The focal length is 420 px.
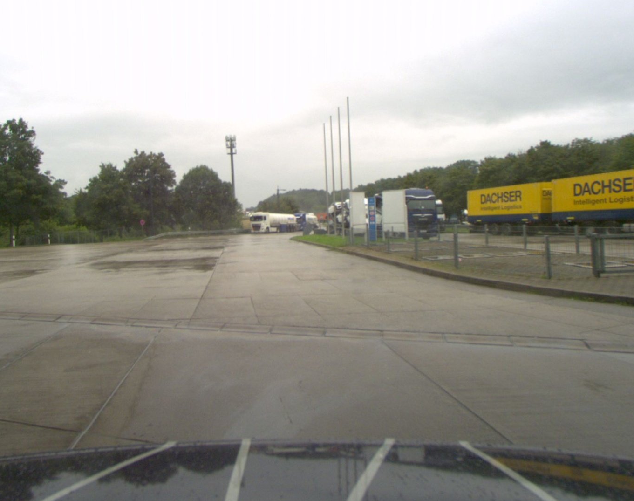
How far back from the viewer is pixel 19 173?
36804mm

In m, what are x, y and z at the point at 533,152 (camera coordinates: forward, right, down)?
(59.38, 26.79, -12.78)

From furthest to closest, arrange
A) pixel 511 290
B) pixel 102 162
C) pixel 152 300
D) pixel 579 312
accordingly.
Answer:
pixel 102 162 > pixel 511 290 > pixel 152 300 > pixel 579 312

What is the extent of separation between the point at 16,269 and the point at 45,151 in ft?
105

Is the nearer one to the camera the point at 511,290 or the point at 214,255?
the point at 511,290

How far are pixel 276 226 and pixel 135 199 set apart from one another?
85.1 feet

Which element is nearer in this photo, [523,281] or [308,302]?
[308,302]

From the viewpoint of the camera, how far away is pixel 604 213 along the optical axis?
2906cm

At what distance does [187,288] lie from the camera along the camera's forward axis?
10.6 m

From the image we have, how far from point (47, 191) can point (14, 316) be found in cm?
3954

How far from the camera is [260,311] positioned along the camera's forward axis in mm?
7912

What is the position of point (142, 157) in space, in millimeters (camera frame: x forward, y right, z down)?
(56286, -25104, -13065)

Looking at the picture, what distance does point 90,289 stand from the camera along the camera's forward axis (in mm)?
10496

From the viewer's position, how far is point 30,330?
6.52 metres

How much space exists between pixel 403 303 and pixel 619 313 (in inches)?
132

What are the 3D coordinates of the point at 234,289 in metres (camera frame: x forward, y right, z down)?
(10.69, -2.22, 0.99)

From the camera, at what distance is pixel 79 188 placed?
53.3m

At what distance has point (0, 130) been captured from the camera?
3741 cm

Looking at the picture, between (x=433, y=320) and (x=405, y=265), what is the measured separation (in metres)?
7.06

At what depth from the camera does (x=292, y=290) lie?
10373 millimetres

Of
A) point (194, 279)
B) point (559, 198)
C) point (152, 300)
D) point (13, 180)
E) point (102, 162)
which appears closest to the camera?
point (152, 300)

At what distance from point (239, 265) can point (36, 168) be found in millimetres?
37062

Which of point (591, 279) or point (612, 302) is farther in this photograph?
point (591, 279)
